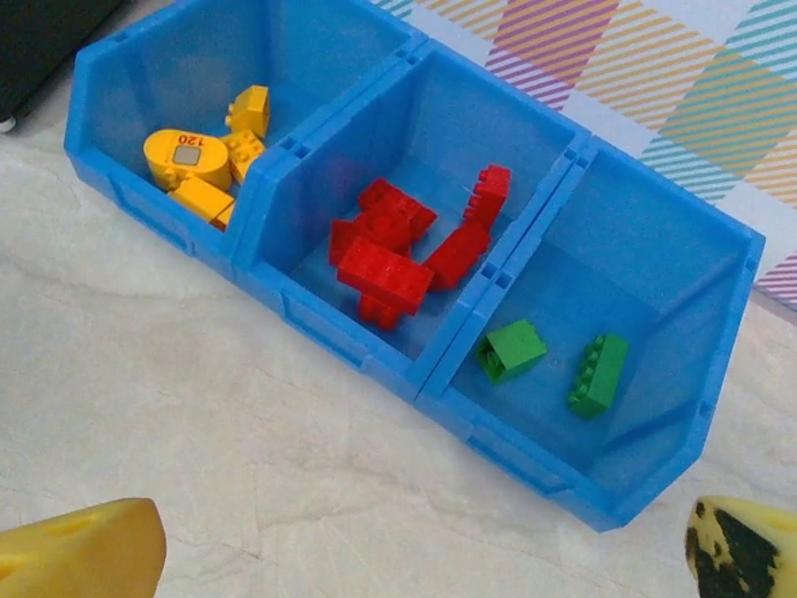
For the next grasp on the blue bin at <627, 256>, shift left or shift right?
right

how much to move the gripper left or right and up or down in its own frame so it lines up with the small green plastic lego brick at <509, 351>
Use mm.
right 66; down 119

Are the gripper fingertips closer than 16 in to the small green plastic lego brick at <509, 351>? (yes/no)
yes

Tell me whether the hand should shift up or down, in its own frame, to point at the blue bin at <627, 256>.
down

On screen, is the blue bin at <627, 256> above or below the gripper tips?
above

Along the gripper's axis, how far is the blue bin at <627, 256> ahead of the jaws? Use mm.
376

